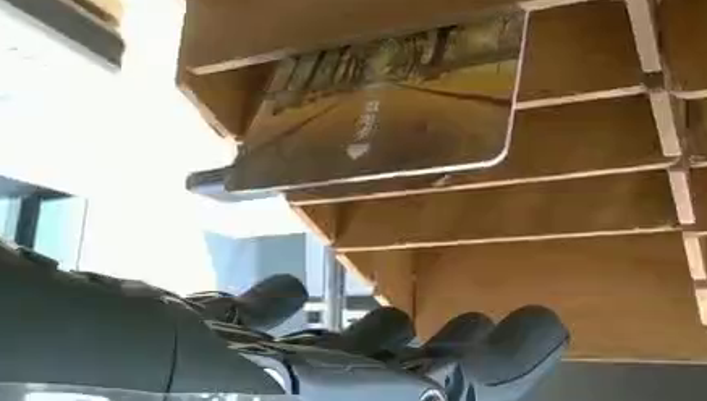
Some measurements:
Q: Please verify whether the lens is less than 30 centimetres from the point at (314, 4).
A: yes
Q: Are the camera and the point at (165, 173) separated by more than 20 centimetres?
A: yes
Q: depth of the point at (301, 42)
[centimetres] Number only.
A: 14.8
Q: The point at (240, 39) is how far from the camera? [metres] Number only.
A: 0.158
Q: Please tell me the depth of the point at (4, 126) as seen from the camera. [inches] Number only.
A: 18.0
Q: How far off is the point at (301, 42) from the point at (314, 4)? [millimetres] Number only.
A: 9
